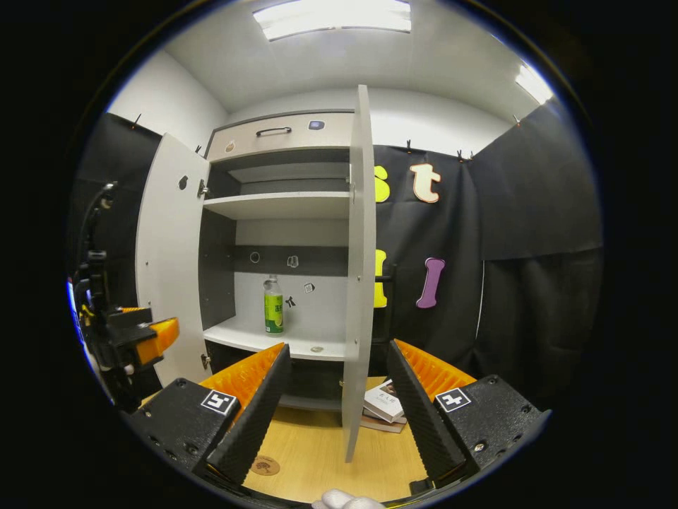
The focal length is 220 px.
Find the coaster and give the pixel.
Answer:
(265, 466)

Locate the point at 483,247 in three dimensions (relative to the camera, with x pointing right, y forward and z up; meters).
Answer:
(0.858, 1.045, 0.071)

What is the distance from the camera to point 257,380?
8.9 centimetres

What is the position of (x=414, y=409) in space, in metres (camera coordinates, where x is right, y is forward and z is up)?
(0.039, 0.072, -0.086)

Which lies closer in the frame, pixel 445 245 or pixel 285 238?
pixel 285 238

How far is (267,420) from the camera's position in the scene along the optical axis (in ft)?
0.232

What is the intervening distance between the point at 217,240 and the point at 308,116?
567 mm

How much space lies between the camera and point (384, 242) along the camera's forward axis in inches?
42.23

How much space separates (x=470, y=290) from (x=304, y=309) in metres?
0.940

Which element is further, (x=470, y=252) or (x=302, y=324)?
(x=470, y=252)

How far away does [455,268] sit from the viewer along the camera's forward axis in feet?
3.497

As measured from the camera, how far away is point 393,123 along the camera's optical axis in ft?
3.711

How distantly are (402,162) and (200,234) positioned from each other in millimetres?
1106

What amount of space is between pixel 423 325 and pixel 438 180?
3.119 feet

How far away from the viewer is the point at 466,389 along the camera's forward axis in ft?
0.206

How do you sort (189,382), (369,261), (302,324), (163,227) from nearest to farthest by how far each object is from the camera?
(189,382), (369,261), (163,227), (302,324)

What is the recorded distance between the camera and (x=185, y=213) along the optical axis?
47.8 centimetres

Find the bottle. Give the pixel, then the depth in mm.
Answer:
(274, 305), 642 mm

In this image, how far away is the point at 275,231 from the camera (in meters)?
0.769
